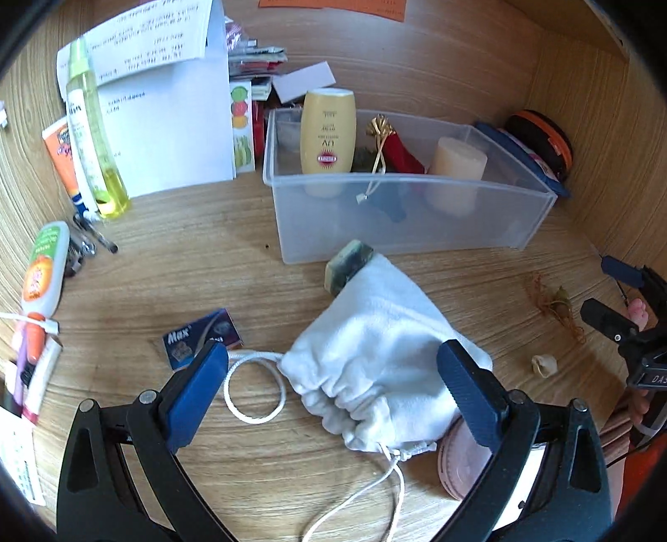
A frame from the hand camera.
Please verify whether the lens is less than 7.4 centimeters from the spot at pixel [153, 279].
Nope.

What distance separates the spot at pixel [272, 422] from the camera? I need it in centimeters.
11.6 centimeters.

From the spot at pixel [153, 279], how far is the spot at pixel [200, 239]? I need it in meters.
0.055 meters.

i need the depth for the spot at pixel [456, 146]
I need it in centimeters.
21.2 centimeters.

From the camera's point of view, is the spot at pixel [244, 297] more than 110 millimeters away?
Yep.

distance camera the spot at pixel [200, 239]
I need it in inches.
7.8 inches.

